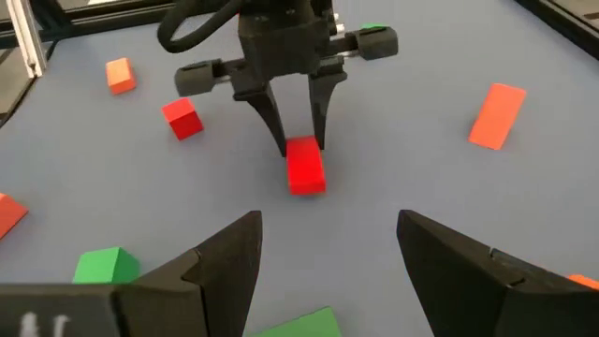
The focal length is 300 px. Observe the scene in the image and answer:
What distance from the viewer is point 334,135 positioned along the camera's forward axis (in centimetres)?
31.3

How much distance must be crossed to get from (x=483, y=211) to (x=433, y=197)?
3.9cm

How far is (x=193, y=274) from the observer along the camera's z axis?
61 millimetres

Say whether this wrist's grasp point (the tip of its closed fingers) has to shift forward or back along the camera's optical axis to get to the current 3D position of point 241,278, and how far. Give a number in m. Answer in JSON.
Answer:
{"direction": "back", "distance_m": 0.030}

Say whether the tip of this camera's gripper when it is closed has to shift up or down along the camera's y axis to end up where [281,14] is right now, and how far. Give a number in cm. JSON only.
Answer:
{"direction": "up", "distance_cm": 11.3}

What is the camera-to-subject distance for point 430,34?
41.2cm

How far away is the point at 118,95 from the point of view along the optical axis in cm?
38.8

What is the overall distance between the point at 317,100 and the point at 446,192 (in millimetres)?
137

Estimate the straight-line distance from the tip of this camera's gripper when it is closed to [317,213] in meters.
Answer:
0.151

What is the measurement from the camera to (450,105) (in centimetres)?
32.5

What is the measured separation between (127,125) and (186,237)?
0.578ft

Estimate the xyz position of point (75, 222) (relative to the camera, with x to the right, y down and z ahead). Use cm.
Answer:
(-20.6, 4.7, 27.5)

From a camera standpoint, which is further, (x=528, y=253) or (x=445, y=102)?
(x=445, y=102)

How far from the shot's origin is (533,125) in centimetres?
29.8

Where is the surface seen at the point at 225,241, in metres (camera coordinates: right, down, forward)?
(-0.019, 0.018, 0.078)

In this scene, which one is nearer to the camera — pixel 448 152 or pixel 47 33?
pixel 448 152

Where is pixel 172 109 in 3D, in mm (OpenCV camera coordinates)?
(-135, -64, 318)

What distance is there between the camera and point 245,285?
0.273 ft

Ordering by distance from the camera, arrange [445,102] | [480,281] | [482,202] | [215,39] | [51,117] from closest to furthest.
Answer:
[480,281] → [482,202] → [445,102] → [51,117] → [215,39]

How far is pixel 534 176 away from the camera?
0.864 feet

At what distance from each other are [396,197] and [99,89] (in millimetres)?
398

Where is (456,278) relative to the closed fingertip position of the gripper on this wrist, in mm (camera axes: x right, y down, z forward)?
(27, 7, -37)

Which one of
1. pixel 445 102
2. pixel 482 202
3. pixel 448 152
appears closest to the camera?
pixel 482 202

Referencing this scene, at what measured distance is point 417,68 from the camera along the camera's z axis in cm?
36.8

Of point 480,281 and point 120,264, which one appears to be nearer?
point 480,281

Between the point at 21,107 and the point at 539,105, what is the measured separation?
2.030ft

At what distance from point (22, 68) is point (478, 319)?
62.1 centimetres
